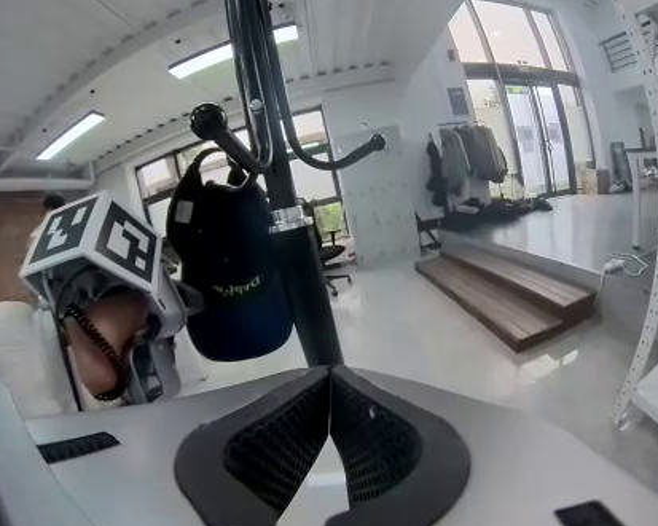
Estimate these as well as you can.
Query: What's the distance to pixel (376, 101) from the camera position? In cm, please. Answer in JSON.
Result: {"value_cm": 292}
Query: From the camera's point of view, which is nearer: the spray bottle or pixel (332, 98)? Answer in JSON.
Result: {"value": null}
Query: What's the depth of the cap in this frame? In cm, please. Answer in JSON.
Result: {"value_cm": 31}
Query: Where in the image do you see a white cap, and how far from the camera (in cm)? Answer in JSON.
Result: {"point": null, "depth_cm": null}
